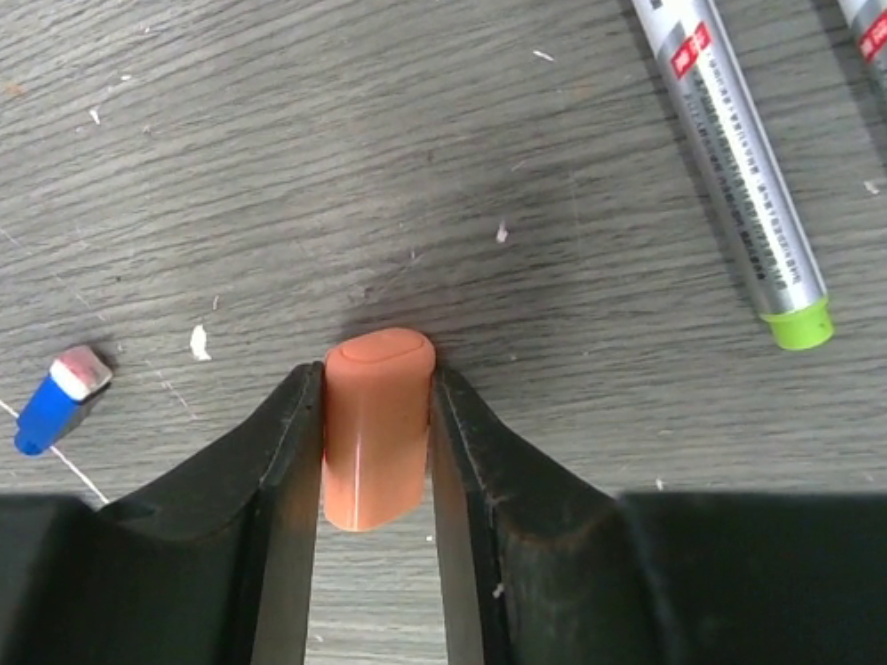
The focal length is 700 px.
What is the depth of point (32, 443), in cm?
18.9
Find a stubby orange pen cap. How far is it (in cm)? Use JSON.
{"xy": [375, 376], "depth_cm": 13.1}
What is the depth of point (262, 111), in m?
0.142
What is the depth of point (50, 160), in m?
0.166
